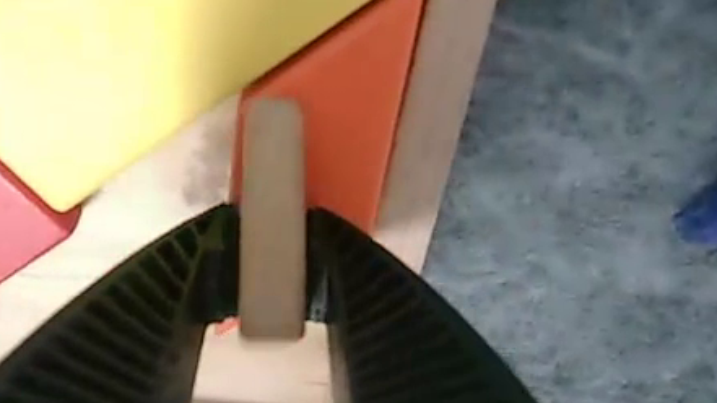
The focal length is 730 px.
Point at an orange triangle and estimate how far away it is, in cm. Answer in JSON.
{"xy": [361, 103], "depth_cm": 11.8}
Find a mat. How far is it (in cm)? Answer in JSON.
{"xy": [639, 49], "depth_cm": 12.2}
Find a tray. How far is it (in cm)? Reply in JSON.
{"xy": [464, 49], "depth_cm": 11.5}
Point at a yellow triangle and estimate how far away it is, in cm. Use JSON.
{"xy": [72, 17], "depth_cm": 11.3}
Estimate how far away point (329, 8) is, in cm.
11.1
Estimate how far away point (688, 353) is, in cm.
15.2
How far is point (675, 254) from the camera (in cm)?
14.1
